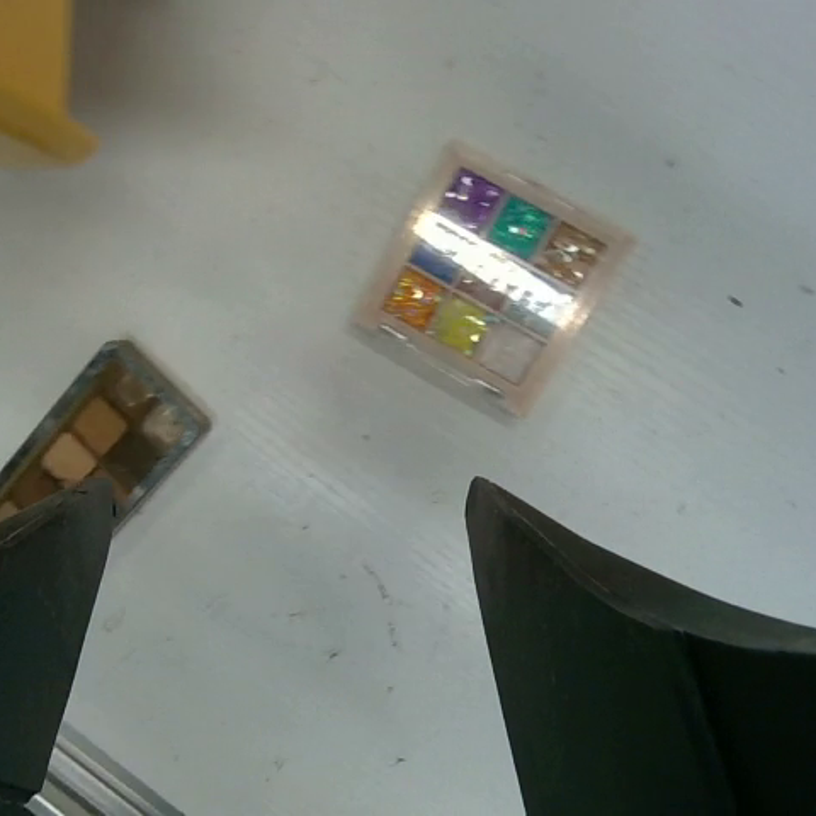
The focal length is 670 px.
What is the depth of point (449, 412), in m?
0.247
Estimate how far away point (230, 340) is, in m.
0.258
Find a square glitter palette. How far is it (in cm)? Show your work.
Location: (495, 271)
Edges: (441, 368), (544, 188)
Apparent span = sqrt((544 - 441)**2 + (368 - 188)**2) = 207 px
Physical span ~ 7.1 cm
Depth = focal length * physical span / apparent span = 670 * 7.1 / 207 = 23.0 cm
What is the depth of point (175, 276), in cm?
25.9
